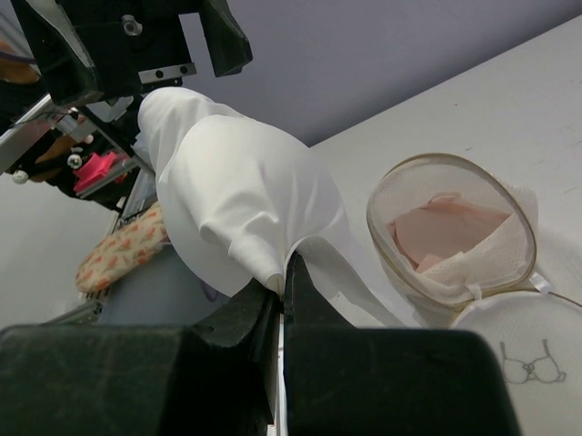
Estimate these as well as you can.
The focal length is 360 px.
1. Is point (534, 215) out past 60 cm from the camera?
No
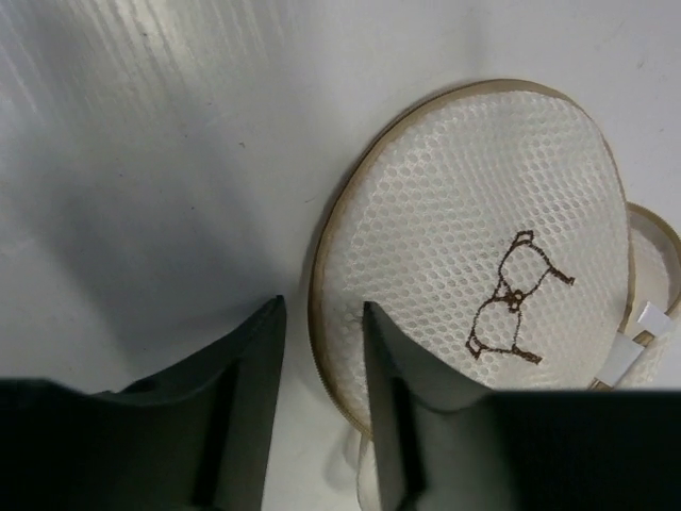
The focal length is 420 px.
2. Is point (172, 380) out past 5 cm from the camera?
Yes
